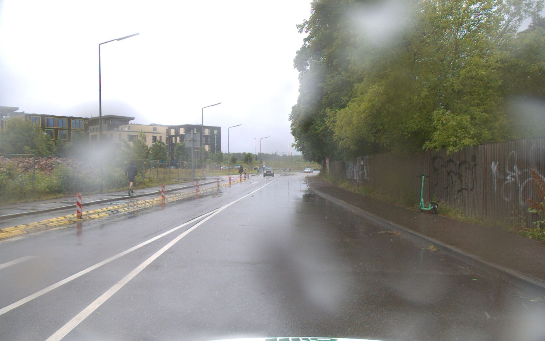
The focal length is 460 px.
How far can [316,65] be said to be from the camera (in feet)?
85.6

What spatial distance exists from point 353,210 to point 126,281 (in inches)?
488

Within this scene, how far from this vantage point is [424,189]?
15121mm

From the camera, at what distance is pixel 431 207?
47.5 feet

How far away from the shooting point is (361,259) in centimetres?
769

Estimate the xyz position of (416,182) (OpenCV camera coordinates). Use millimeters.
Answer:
(5476, 533, 17949)

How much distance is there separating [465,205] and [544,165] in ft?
13.3

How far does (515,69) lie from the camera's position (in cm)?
1516

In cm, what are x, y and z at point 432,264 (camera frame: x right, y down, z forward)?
(253, 150, 743)

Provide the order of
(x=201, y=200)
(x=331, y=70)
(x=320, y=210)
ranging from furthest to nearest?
(x=320, y=210) → (x=201, y=200) → (x=331, y=70)

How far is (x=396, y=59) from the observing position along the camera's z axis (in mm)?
16610

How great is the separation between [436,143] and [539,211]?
15.3 ft

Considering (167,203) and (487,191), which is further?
(167,203)

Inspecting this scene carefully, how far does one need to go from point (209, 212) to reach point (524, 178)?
9.36 m

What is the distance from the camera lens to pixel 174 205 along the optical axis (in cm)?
2167

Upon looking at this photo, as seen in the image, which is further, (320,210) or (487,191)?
(320,210)

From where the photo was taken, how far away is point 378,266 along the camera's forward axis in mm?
7252

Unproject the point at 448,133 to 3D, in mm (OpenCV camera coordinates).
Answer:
(5178, -995, 13851)

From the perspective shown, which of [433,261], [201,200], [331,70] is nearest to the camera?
[433,261]

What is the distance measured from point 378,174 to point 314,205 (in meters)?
45.3

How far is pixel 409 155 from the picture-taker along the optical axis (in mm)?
18536

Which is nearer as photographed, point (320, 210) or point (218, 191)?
point (218, 191)

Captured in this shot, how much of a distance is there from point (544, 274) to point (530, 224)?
461cm
